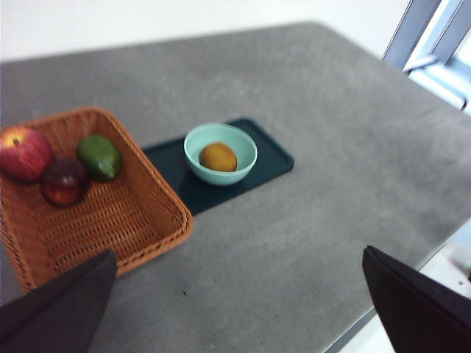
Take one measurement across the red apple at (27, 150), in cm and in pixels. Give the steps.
Real size: about 7.4 cm
Opposite edges: (27, 128), (27, 182)
Size in the image = 182 - 128 = 54 px
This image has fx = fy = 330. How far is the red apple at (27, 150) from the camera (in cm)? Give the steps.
Distance = focal length * real size / size in the image = 330 * 7.4 / 54 = 45.2 cm
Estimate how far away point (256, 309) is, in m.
0.43
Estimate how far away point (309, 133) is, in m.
0.71
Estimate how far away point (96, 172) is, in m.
0.48
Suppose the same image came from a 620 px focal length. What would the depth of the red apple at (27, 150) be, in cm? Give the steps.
Distance = focal length * real size / size in the image = 620 * 7.4 / 54 = 85.0 cm
